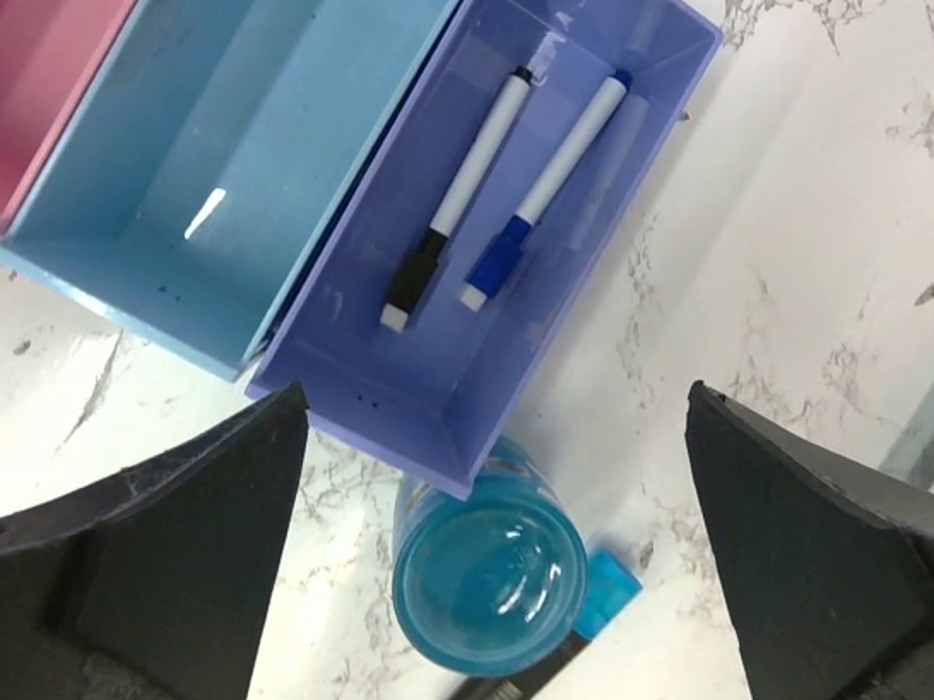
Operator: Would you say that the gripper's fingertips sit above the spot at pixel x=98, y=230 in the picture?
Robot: No.
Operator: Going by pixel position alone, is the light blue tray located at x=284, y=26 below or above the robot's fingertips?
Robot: In the image, the light blue tray located at x=284, y=26 is above the robot's fingertips.
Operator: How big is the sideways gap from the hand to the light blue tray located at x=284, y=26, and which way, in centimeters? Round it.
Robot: 8 cm left or so.
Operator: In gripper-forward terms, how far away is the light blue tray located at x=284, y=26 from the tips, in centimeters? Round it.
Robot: Looks like 17 cm.
